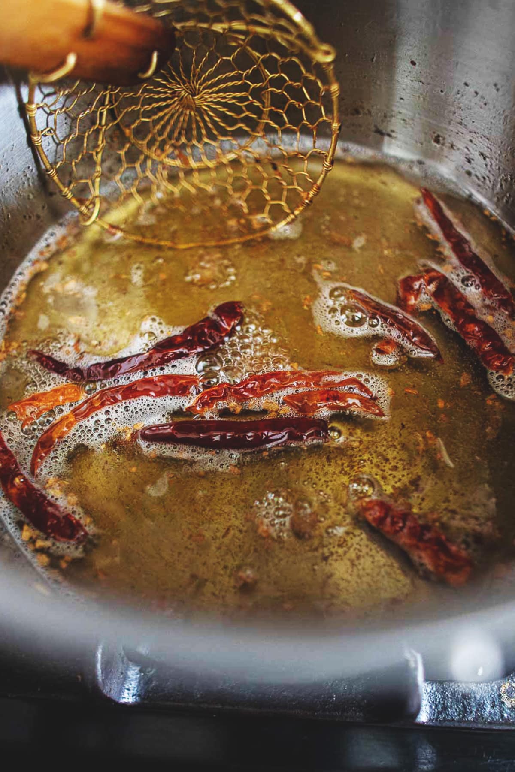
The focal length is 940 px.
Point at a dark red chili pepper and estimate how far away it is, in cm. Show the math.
Pixel: (158, 352)
Edges: (47, 369), (240, 321)
Apparent span = √((240 - 47)² + (369 - 321)²) = 199 px
Physical span ≈ 7.1 cm
Distance = focal length · physical span / apparent span = 940 · 7.1 / 199 = 33.5 cm
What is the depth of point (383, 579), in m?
0.29
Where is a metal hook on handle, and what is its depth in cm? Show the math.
Pixel: (56, 72)
Edges: (31, 82), (77, 60)
Apparent span = √((77 - 31)² + (82 - 60)²) = 51 px
Physical span ≈ 1.5 cm
Distance = focal length · physical span / apparent span = 940 · 1.5 / 51 = 27.6 cm
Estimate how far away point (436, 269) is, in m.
0.36
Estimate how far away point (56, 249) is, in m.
0.37
